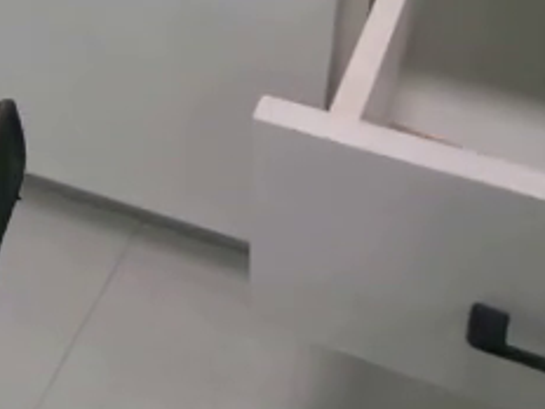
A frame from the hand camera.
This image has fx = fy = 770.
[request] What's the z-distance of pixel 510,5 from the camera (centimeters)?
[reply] around 67.9 cm
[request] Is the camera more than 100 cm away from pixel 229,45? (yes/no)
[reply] no
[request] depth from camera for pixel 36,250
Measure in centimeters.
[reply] around 90.2 cm
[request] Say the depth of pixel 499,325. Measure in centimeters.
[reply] around 42.2 cm
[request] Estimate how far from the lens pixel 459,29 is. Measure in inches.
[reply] around 26.0 in
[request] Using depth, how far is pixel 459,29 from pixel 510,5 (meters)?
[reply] around 0.059 m
